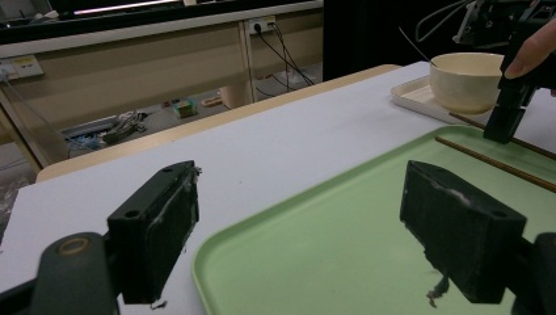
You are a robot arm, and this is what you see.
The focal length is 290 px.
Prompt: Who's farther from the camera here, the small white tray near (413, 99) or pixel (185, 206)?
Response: The small white tray near (413, 99)

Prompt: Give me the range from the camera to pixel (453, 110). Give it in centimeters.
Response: 42.3 cm

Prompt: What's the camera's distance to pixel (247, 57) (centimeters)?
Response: 172.6 cm

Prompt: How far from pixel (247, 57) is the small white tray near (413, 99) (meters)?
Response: 1.404 m

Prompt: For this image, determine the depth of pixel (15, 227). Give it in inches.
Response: 11.8 in

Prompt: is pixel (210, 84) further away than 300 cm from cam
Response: No

